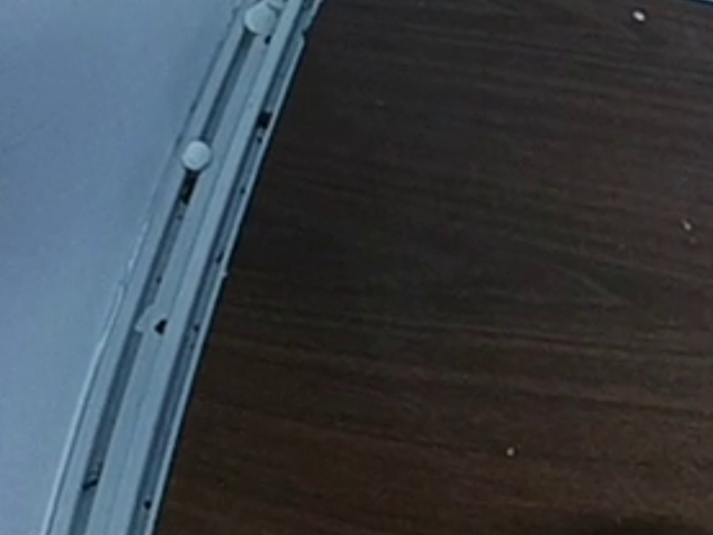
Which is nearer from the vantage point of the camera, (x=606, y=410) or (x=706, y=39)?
(x=606, y=410)

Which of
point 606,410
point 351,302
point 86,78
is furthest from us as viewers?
point 351,302

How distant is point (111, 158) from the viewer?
1.336 ft

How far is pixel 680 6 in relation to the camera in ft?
1.72

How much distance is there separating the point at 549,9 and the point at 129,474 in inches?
14.43

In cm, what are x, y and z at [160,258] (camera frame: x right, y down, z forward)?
(-10.4, -0.3, 45.7)

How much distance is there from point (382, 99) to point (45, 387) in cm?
24.0

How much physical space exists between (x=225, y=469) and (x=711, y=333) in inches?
9.77

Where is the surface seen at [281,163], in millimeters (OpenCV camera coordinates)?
(-40, -55, 462)

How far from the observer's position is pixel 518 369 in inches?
16.03

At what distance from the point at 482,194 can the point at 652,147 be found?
106 mm

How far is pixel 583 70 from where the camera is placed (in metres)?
0.49

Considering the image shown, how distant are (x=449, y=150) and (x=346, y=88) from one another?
0.07m

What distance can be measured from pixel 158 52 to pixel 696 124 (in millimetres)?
309

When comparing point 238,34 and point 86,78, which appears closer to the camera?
point 86,78

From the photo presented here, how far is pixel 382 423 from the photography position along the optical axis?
0.40 metres

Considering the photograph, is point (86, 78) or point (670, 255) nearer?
point (86, 78)

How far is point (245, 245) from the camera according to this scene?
440 mm

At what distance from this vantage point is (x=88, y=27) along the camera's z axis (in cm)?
34.9

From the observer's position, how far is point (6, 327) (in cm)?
33.4

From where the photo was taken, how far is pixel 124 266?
0.45 metres

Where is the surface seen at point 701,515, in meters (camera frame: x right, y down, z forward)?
(0.155, 0.120, 0.372)

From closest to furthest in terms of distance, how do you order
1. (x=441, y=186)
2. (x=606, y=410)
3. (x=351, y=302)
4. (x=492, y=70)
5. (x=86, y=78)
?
(x=86, y=78)
(x=606, y=410)
(x=351, y=302)
(x=441, y=186)
(x=492, y=70)
